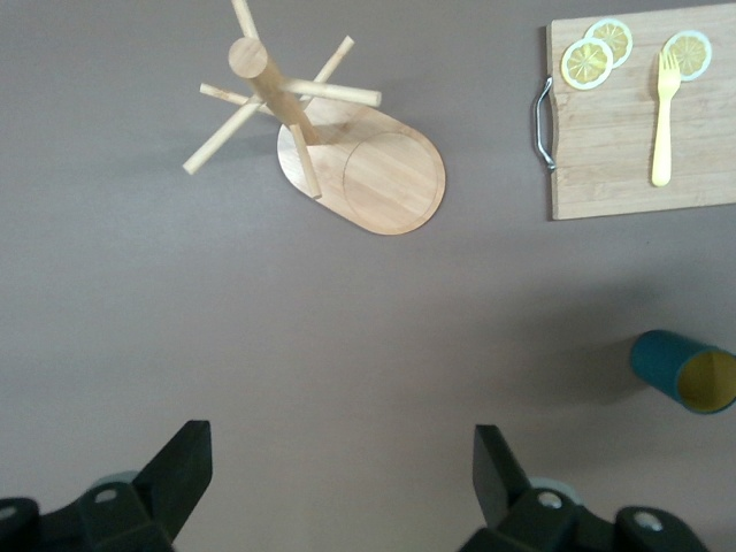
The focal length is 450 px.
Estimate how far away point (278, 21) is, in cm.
54.1
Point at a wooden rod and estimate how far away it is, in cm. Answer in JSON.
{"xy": [361, 97], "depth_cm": 29.5}
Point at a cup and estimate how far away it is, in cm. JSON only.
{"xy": [694, 373], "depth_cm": 55.8}
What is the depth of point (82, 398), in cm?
60.5
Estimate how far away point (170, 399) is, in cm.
60.8
